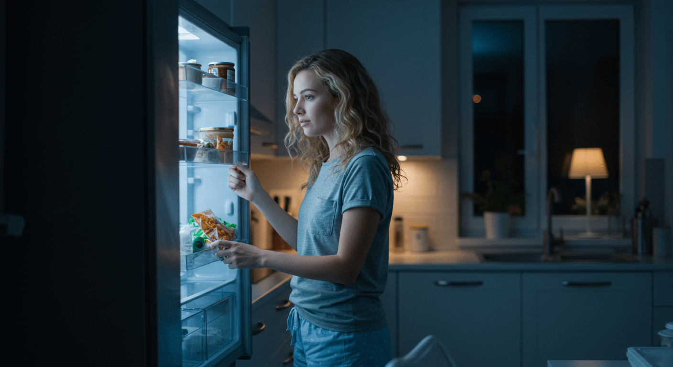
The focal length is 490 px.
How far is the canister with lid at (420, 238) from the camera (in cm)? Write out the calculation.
Opposite edges: (419, 225), (419, 252)
Actual size ≈ 15.4 cm
Size in pixels = 252 - 225 = 27 px
Distance from the camera = focal length × actual size / size in pixels = 490 × 15.4 / 27 = 279.5 cm
